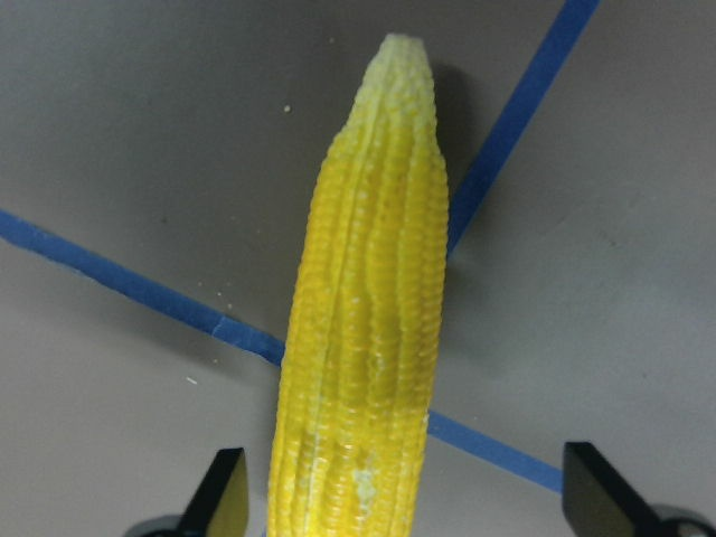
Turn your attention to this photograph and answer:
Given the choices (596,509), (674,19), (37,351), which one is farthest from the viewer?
(37,351)

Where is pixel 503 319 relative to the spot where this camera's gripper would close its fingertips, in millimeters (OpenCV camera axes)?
(43, -39, 40)

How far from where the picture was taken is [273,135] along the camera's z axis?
7.10 inches

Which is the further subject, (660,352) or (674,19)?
(660,352)

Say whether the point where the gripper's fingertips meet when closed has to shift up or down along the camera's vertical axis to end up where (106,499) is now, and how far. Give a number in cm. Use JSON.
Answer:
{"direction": "down", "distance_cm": 3.9}

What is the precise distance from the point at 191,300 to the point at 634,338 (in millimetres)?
172

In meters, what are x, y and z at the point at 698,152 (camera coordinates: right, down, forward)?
(0.120, -0.042, 0.184)

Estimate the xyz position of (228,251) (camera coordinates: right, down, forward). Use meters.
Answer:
(-0.049, -0.007, 0.191)

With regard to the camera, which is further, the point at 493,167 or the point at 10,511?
the point at 10,511

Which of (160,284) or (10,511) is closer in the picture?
(160,284)

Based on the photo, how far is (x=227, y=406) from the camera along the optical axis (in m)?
0.207

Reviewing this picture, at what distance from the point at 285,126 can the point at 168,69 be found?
0.043 metres

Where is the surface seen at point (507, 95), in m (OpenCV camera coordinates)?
(0.050, -0.060, 0.178)

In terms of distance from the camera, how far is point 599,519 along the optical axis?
4.86 inches

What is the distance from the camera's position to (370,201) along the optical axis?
0.146 metres

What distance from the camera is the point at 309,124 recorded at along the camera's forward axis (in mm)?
179

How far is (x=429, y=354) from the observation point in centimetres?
15.9

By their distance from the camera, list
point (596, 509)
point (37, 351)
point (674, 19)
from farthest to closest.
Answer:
point (37, 351)
point (674, 19)
point (596, 509)

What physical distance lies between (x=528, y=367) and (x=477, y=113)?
10.0 cm

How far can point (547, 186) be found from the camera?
0.186 m

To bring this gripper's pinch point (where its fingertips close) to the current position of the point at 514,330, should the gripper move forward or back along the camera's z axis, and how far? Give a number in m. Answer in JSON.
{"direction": "forward", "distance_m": 0.041}

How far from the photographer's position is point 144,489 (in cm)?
21.6

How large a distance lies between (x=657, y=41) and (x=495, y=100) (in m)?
0.057

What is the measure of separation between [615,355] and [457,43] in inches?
5.23

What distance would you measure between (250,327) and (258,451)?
0.178 ft

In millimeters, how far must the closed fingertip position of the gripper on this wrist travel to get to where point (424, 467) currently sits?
64

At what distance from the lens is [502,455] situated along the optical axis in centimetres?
21.6
